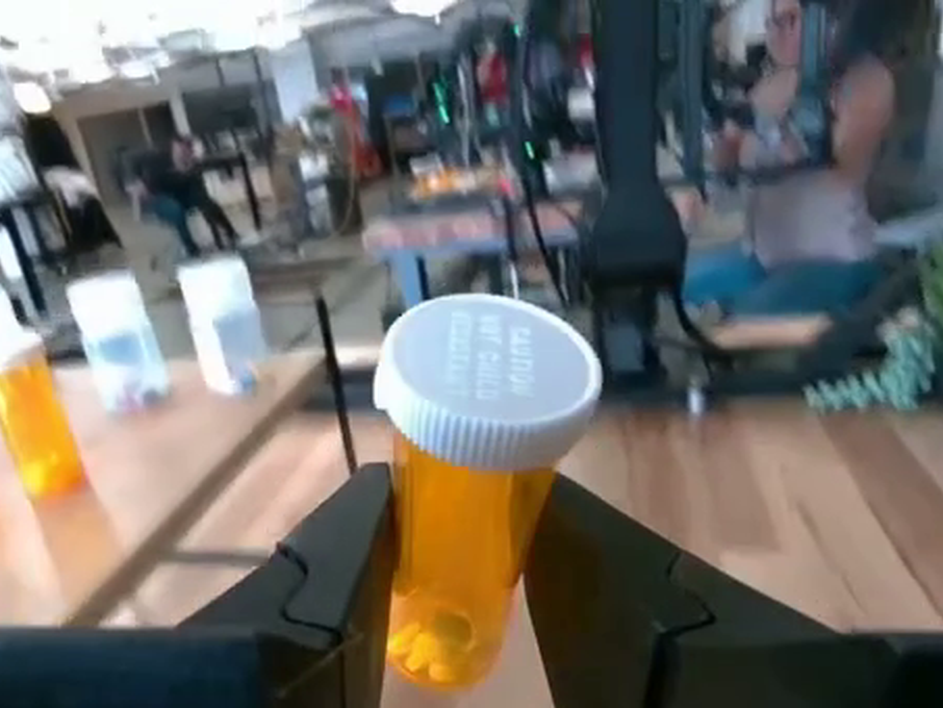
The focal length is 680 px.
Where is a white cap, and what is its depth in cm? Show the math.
Location: (488, 375)
Edge pixels: (382, 356), (594, 409)
Span in pixels = √((594 − 382)² + (409 − 356)²) = 219 px
Real span ≈ 2.6 cm
Depth = focal length × real span ÷ span in pixels = 680 × 2.6 ÷ 219 = 8.1 cm
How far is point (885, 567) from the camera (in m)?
0.355
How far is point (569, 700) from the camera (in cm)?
8.3
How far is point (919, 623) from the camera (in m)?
0.319
